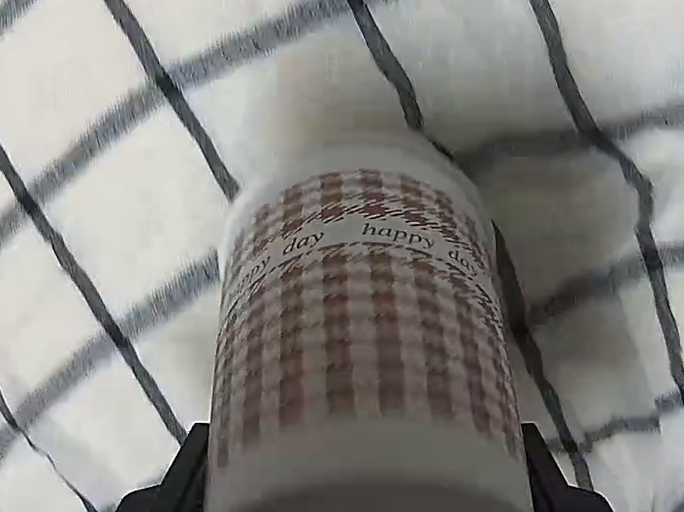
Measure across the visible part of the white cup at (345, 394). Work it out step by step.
True size ≈ 5.0 cm
Endpoints: (213, 412), (510, 372)
Size in pixels = sqrt((510 - 213)^2 + (412 - 372)^2) = 300 px
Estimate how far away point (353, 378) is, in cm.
8.5
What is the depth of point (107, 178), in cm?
16.1
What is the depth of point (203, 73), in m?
0.150
